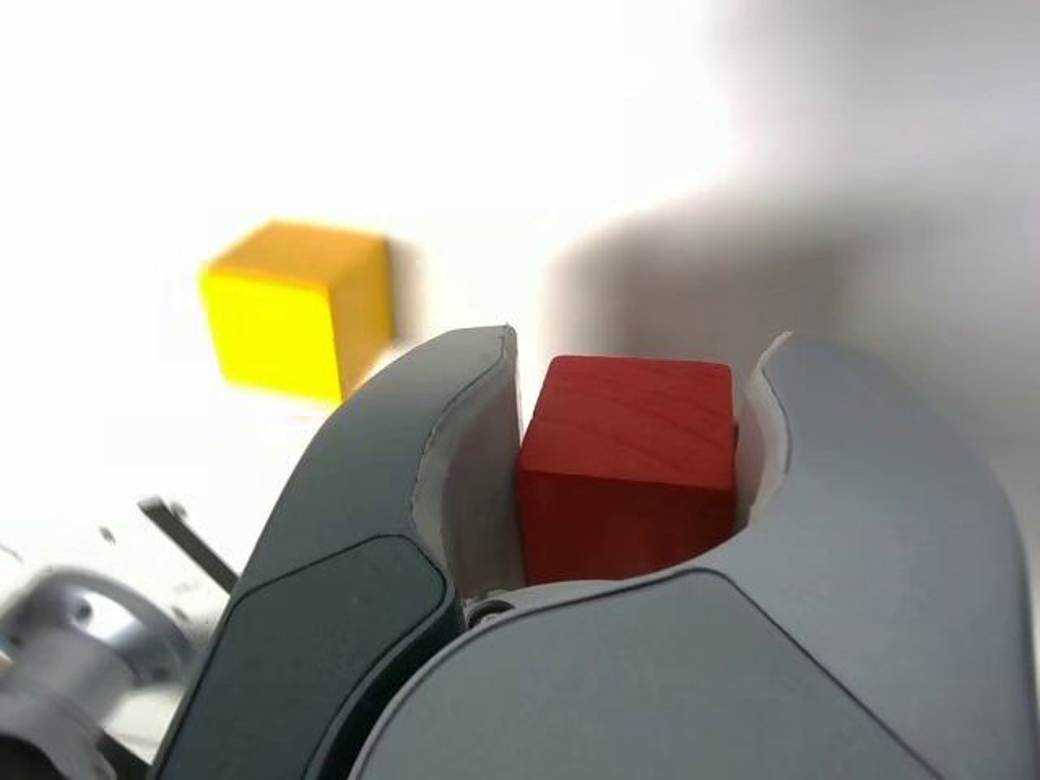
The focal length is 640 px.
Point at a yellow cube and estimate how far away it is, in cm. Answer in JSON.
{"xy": [298, 296], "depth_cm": 16.9}
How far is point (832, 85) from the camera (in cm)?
14.8
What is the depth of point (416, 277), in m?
0.204
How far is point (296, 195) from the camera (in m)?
0.197
